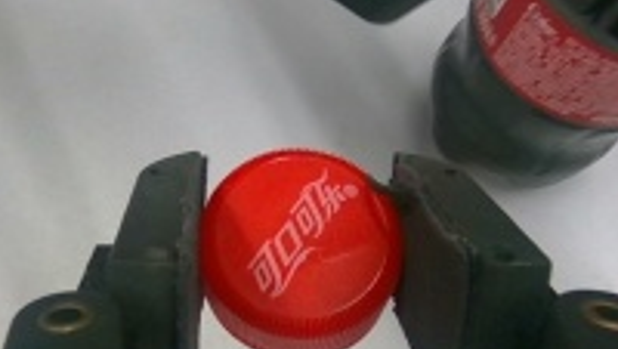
<question>4.6 centimeters — is the red bottle cap near (301, 251) closer than that to the camera? Answer yes or no.</question>
<answer>no</answer>
<question>Is the surface at (20, 50) nearer to the point the photo was taken from than the surface at (526, 245)? Answer yes or no.</question>
<answer>no</answer>
<question>Which of the surface at (66, 69) and the surface at (143, 279) is at the front, depth-wise?</question>
<answer>the surface at (143, 279)</answer>
<question>10 centimeters: is the surface at (585, 131) farther than that from the camera? Answer yes or no.</question>
<answer>yes</answer>
<question>How far away from the viewer does the surface at (359, 257) sit? Round it.</question>
<answer>approx. 9 centimeters</answer>
<question>Depth estimate for the surface at (585, 270), please. Round it.</question>
<answer>approx. 24 centimeters</answer>
